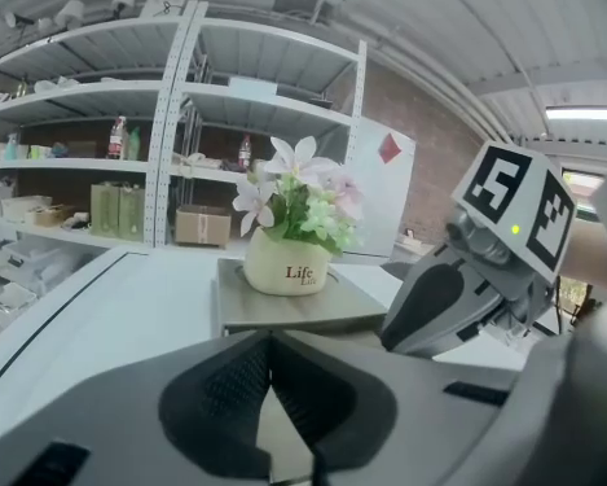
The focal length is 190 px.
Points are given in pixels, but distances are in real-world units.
How far are the spot at pixel 377,276 and the spot at pixel 407,140 from each other?
109.7 cm
Give the 3D distance separating the spot at pixel 211,113 and the spot at pixel 153,77.
74.5 cm
Please report the distance between the lens and the spot at pixel 211,113.
101.8 cm
I need to know: is the spot at pixel 407,140 over 200 cm from the camera?
no
